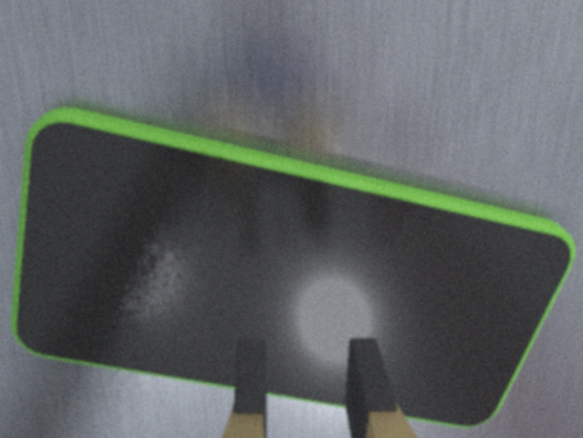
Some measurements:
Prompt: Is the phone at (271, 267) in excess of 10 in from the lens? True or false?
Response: false

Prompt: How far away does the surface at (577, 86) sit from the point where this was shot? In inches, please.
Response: The camera is 6.9 in from the surface at (577, 86).

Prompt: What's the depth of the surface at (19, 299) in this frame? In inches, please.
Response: 7.1 in, roughly.

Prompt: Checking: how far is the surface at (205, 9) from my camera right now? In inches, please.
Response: Approximately 6.4 in.

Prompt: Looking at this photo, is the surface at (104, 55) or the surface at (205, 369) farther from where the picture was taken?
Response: My answer is the surface at (205, 369).

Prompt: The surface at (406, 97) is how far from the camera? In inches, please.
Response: Somewhere near 6.8 in.

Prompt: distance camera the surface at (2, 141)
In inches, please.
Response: It's about 6.7 in away.

